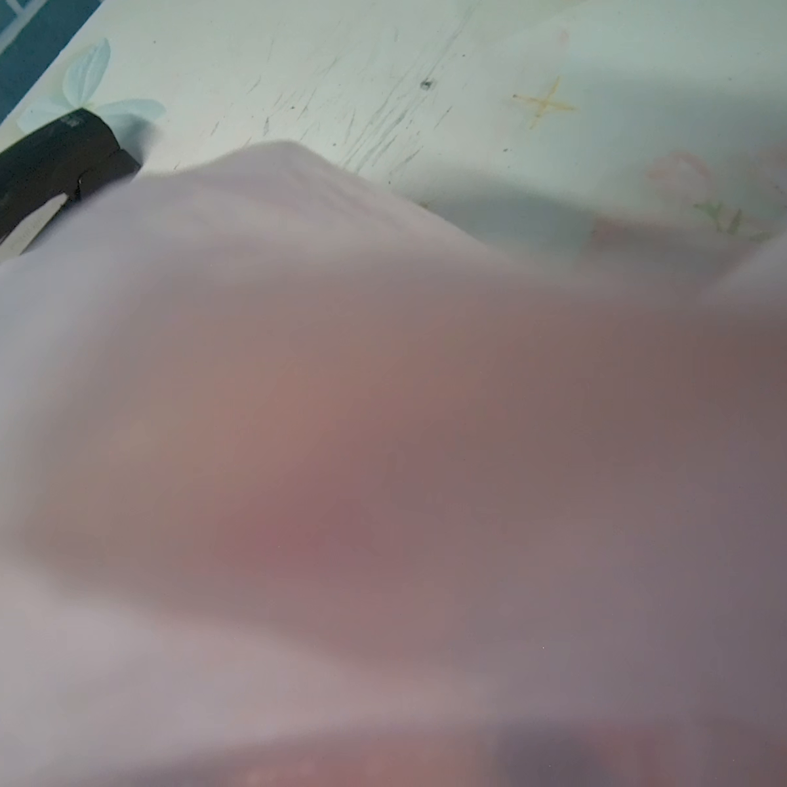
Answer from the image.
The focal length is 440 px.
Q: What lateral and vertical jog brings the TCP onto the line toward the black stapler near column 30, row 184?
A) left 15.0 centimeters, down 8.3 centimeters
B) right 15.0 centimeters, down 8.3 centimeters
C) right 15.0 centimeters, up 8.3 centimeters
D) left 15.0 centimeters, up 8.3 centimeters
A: D) left 15.0 centimeters, up 8.3 centimeters
